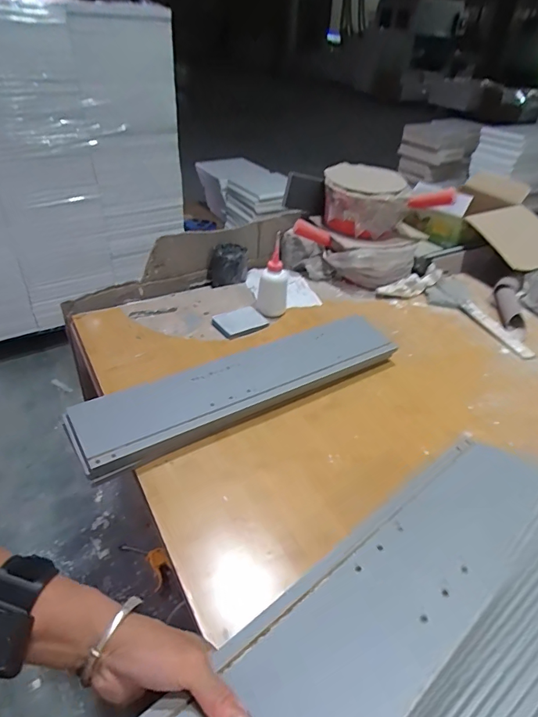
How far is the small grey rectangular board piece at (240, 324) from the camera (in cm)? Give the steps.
Endpoints: (216, 329), (263, 316)
Actual span ≈ 9.8 cm
Span in pixels = √((263 − 216)² + (329 − 316)²) = 49 px
Focal length ≈ 430 px
Depth = focal length × actual span ÷ span in pixels = 430 × 9.8 ÷ 49 = 86.0 cm
